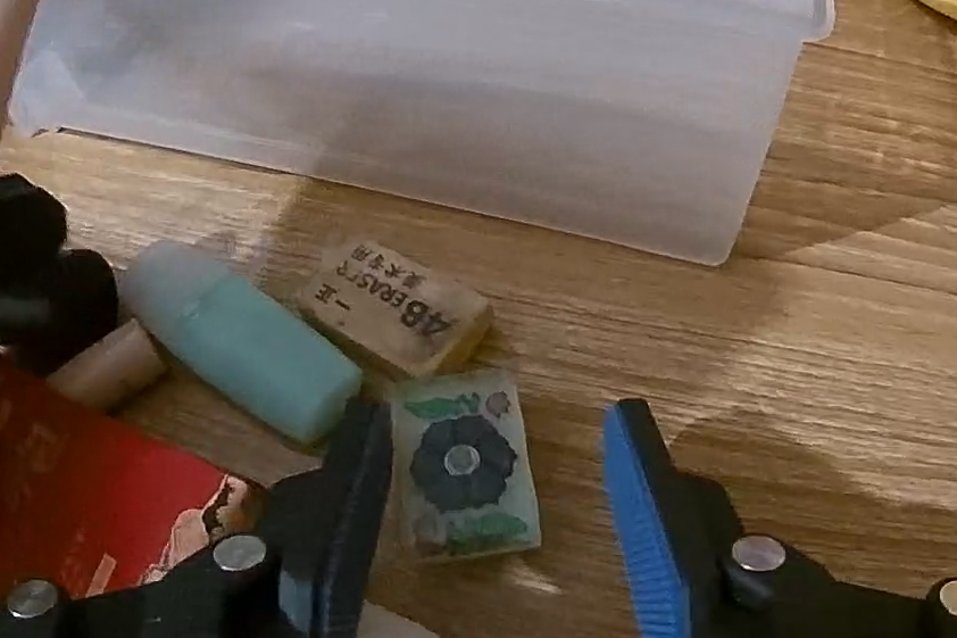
Q1. If someone assumed the eraser was exactly as large as the storage bin at 413,29, would they underestimate or overestimate the size of the eraser?
[A] underestimate
[B] overestimate
A1. [B] overestimate

Q2. If y counts upward from the bottom of the image, does max(y of the eraser, y of the patterned tile at 469,475) equal the y of the eraser?
[A] yes
[B] no
A2. [A] yes

Q3. Sweeping your eyes across this photo in one direction, from which side, right or left, should you start so that the eraser is seen before the small bottle at 243,347?
[A] left
[B] right
A3. [B] right

Q4. Seen from the camera, is the motion left or right when the hand shifts sideways from where the patterned tile at 469,475 is to where the small bottle at 243,347 is?
[A] right
[B] left
A4. [B] left

Q5. After applying np.flipud to the image, which would appear lower, the eraser or the patterned tile at 469,475?
[A] the patterned tile
[B] the eraser
A5. [B] the eraser

Q6. If your backpack had only a little room left, which would be harder to squeeze in: the eraser or the storage bin at 413,29?
[A] the eraser
[B] the storage bin
A6. [B] the storage bin

